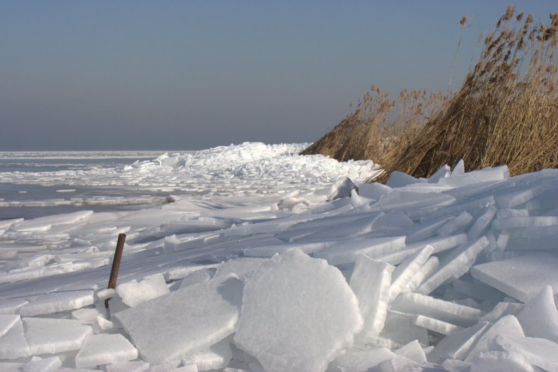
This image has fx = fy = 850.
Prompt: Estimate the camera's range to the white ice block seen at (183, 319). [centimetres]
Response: around 494 centimetres

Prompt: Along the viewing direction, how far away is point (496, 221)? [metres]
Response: around 5.45 metres

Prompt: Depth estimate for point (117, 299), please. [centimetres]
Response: around 527 centimetres

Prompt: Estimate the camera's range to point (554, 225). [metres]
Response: around 5.35 metres

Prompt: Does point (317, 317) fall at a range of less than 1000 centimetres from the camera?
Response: yes

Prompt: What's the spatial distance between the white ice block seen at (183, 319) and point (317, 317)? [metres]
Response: around 0.79 metres

